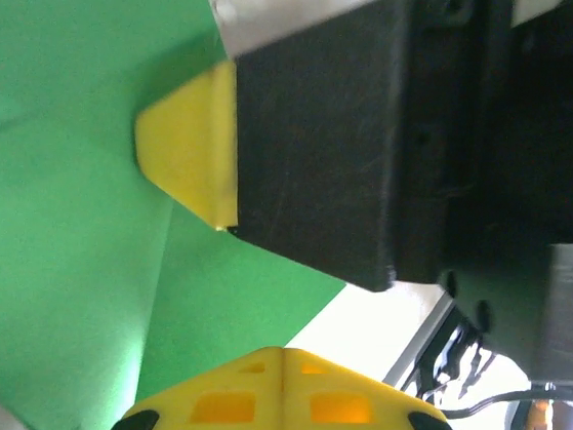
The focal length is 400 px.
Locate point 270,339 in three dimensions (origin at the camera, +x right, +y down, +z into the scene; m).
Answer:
(-0.007, 0.050, 0.161)

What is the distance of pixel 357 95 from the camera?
7.7 cm

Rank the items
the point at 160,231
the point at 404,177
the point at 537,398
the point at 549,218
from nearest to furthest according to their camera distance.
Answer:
the point at 549,218
the point at 404,177
the point at 160,231
the point at 537,398

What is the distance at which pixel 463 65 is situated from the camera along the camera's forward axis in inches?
3.31

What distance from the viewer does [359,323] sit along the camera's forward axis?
21.4cm

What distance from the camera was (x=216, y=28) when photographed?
0.12 meters

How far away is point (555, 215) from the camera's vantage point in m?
0.07

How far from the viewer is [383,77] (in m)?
0.08

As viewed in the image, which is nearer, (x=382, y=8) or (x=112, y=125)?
(x=382, y=8)

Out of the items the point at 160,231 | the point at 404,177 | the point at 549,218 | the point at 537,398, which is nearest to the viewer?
the point at 549,218

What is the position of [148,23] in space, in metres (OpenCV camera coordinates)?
(-0.035, -0.049, 0.102)

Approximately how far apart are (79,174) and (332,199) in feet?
0.20

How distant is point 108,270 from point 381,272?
0.232 ft

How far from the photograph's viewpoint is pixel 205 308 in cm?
13.3

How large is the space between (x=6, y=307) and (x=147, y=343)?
0.04 metres

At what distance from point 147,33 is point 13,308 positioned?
0.243 ft

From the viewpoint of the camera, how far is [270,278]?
0.15 m

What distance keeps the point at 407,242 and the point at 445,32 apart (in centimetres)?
4.4

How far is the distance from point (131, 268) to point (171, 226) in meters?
0.02

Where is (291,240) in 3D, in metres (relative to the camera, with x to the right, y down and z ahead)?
(0.001, 0.005, 0.084)

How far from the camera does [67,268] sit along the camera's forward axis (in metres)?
0.10

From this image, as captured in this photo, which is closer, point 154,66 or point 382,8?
point 382,8
